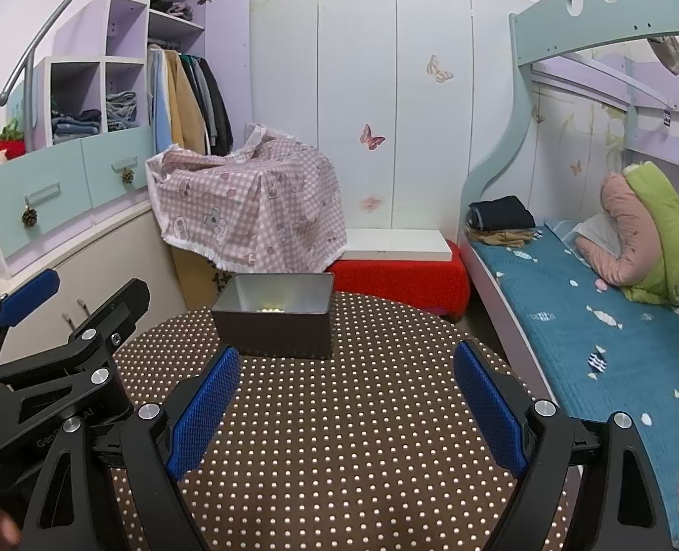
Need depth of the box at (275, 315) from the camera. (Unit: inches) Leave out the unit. 13.1
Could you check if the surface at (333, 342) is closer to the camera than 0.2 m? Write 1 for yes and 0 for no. 0
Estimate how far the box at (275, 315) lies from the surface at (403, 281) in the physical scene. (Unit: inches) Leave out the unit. 45.1
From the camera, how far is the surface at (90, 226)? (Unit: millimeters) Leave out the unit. 748
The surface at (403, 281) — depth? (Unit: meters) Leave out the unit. 1.416
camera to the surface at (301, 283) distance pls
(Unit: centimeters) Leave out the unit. 42.0
